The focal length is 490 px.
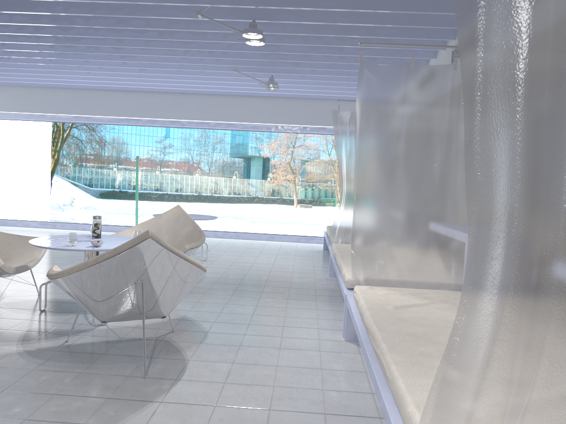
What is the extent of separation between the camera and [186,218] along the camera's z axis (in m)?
4.77

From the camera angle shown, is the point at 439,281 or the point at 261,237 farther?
the point at 261,237

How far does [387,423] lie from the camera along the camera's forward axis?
1.62 m

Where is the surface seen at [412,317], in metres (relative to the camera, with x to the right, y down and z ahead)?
(0.64, 0.52, 2.43)

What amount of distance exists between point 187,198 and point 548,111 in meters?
9.50

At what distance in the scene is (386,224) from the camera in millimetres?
3277

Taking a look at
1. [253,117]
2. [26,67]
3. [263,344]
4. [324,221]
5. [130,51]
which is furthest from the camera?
[324,221]

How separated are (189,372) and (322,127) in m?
6.29

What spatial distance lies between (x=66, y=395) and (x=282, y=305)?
2.12m

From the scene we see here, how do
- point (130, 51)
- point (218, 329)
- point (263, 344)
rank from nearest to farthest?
point (263, 344)
point (218, 329)
point (130, 51)

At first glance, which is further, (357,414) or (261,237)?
(261,237)

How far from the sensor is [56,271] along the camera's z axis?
264 centimetres

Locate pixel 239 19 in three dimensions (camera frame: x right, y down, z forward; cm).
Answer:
(-39, -172, 435)

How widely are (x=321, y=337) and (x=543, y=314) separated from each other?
2342mm

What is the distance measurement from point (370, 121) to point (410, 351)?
5.65ft

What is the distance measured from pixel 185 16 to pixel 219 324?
2.73m

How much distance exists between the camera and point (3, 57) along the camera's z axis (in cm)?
660

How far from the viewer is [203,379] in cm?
254

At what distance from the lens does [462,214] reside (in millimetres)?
3256

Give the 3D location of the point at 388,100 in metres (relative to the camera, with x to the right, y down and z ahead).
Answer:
(0.69, -0.73, 3.21)

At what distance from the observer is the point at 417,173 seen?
10.6 feet

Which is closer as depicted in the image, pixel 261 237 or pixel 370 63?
pixel 370 63

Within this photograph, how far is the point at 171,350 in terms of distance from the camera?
115 inches
